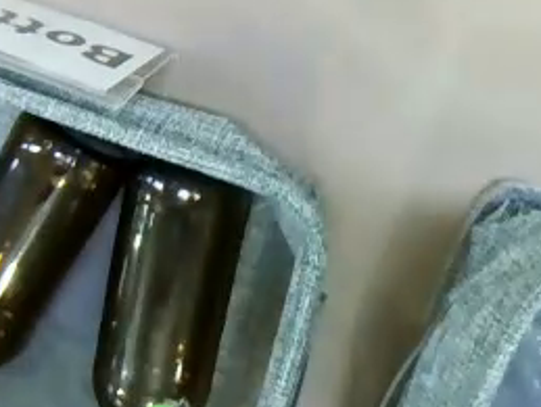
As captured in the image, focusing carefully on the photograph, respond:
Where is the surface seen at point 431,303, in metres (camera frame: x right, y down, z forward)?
(0.077, 0.049, 0.358)

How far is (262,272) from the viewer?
0.34 meters

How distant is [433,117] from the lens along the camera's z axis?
0.35 m

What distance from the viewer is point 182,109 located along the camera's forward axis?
0.33 m

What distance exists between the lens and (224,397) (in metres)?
0.35

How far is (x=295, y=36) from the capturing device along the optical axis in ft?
1.14

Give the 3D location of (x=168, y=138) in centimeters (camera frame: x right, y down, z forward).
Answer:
(-3.9, -2.4, 28.3)

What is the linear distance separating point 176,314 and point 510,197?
166 millimetres

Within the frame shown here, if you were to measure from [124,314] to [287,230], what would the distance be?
0.08 meters

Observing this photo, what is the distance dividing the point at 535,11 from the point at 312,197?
14.0 cm

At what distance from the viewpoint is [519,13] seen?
1.122 ft

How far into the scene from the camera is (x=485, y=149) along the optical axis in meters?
0.35

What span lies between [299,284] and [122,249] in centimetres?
7.8

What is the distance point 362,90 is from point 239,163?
3.48 inches

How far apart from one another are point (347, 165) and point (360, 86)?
0.04 m

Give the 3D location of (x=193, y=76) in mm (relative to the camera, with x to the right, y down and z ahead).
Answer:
(-37, -60, 353)

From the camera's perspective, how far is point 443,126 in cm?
35.0

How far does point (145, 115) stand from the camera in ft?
0.97
